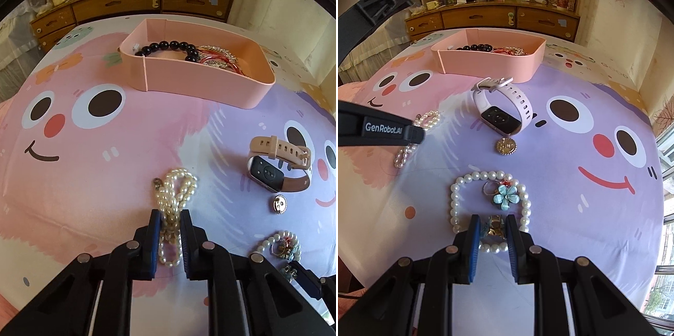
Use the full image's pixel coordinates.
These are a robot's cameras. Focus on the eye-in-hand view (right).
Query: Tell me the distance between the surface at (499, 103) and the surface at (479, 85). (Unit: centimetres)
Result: 5.8 centimetres
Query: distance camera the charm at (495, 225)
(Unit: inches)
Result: 4.9 inches
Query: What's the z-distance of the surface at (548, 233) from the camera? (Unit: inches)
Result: 4.9 inches
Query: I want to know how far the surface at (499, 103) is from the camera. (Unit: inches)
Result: 7.4 inches
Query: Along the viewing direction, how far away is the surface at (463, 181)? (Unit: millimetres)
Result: 141 millimetres
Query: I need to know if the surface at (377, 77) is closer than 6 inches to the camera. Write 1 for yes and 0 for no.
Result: 0
